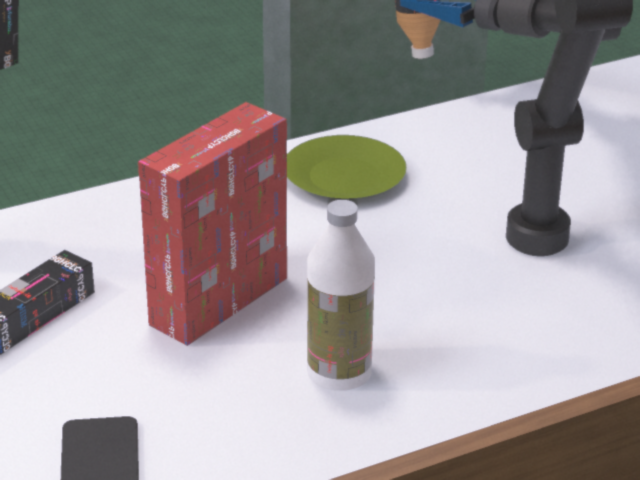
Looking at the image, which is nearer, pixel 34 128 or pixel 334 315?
pixel 334 315

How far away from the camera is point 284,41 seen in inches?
127.43

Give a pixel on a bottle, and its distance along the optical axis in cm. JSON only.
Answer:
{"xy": [417, 29], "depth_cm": 221.1}

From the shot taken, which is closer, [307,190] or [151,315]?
[151,315]

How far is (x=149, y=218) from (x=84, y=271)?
14.8 cm

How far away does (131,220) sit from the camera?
1.942 metres

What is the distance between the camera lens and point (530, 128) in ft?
5.890

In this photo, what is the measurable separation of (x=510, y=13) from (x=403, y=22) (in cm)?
19.0

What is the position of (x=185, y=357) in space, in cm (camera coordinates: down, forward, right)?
(12.5, 171.8, -14.4)

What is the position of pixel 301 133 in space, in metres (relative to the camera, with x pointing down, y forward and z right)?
(-0.221, 3.340, -0.038)

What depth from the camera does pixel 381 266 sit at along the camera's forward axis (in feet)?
6.115

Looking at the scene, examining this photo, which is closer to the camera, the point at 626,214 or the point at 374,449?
the point at 374,449

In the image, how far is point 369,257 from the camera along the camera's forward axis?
1.610m

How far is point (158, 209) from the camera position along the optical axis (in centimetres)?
166.1

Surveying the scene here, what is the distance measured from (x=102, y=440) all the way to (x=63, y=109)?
2540 mm

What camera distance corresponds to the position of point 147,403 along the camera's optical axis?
1.653 meters

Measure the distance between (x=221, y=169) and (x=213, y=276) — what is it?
0.127m

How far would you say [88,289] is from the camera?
5.915 ft
